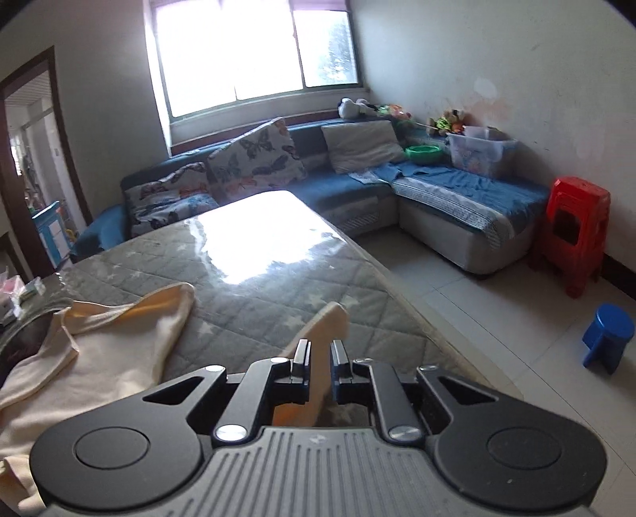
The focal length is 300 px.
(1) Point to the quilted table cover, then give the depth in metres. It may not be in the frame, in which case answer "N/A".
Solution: (278, 302), 0.3 m
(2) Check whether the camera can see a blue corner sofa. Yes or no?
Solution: yes
